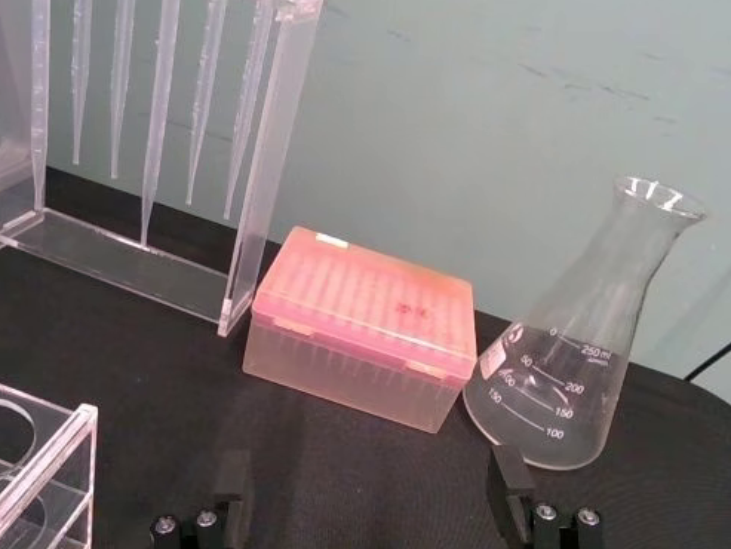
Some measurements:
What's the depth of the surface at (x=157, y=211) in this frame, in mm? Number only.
417

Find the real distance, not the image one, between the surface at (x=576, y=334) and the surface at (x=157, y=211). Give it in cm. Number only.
29.3

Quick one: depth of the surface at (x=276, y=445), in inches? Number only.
10.9

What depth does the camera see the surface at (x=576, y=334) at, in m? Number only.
0.292

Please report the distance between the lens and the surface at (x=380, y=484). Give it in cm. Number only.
27.9

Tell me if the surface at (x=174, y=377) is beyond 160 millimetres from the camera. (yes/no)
Yes

